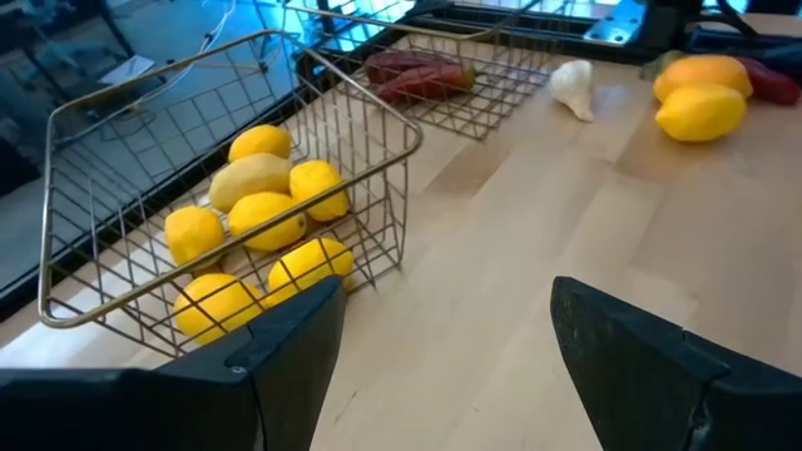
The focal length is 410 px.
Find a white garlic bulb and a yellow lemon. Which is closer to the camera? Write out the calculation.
White garlic bulb: at (572, 77), depth: about 43.0 cm
Yellow lemon: at (703, 112), depth: about 35.4 cm
Comparison: 35.4 < 43.0
Closer to the camera: yellow lemon
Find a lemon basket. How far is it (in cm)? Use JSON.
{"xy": [184, 244], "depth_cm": 33.3}
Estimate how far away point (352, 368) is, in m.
0.282
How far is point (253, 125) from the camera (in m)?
0.513
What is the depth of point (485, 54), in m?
0.570
